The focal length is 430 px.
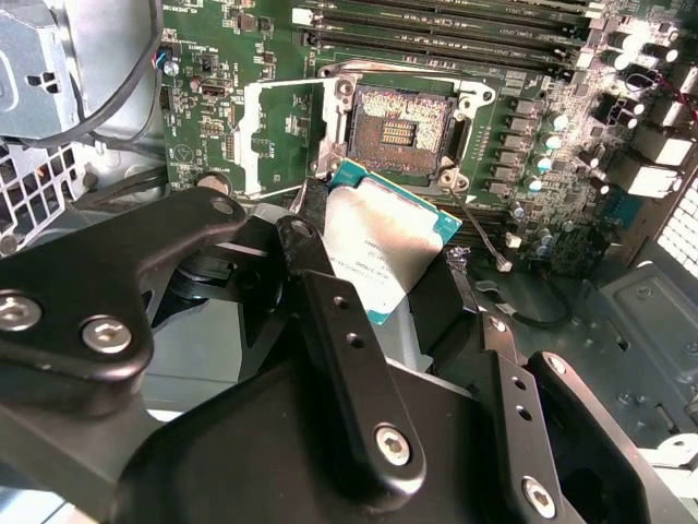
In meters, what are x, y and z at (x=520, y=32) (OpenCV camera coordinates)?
(0.093, -0.122, 0.230)

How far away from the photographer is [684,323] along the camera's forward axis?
0.724 feet

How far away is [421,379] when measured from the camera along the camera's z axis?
88 mm

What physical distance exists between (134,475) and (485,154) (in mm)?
261

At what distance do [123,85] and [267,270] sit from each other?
15.3 cm

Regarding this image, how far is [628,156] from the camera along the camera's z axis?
25.6 cm

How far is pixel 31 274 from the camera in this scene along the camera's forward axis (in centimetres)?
6.6

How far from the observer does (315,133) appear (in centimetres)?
26.3

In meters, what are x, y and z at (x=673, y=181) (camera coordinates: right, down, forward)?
(0.188, -0.045, 0.246)

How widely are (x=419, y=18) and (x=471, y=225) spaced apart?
13.5 centimetres

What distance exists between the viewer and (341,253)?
0.475 feet

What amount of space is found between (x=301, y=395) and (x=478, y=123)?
231 mm

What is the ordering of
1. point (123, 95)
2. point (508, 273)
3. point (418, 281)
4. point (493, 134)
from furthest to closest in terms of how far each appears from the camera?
point (508, 273) > point (493, 134) > point (123, 95) > point (418, 281)

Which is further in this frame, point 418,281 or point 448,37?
point 448,37

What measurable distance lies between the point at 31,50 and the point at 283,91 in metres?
0.122

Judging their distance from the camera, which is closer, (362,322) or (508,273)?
(362,322)

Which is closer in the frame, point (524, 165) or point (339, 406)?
point (339, 406)

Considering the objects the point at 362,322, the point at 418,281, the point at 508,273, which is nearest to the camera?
the point at 362,322

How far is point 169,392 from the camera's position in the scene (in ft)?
0.843

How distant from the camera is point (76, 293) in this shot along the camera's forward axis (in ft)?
0.216

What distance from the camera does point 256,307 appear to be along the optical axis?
0.112 metres

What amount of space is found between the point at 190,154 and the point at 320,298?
221 millimetres

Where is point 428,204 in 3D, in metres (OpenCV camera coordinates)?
(0.026, -0.018, 0.139)
